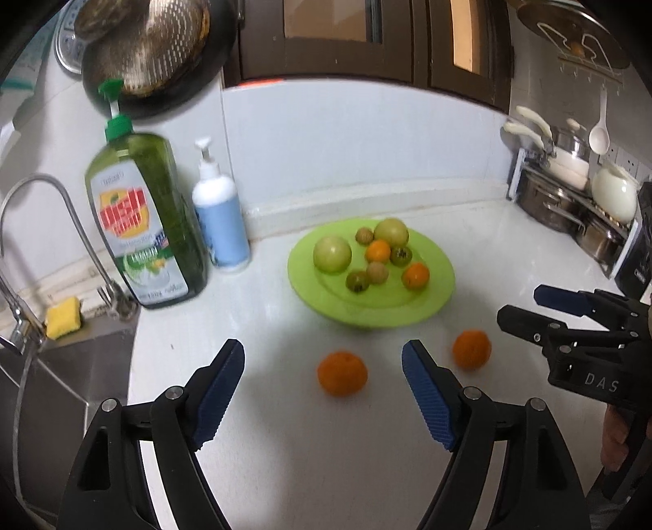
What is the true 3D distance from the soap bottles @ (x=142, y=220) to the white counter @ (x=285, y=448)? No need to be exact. 26 centimetres
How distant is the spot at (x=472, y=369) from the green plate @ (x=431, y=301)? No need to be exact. 9 centimetres
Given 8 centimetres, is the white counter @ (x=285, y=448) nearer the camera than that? No
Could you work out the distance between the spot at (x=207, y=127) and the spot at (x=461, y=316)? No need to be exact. 42 centimetres
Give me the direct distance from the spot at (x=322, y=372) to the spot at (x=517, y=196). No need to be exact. 74 centimetres
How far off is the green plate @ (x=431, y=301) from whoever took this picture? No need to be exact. 27 centimetres
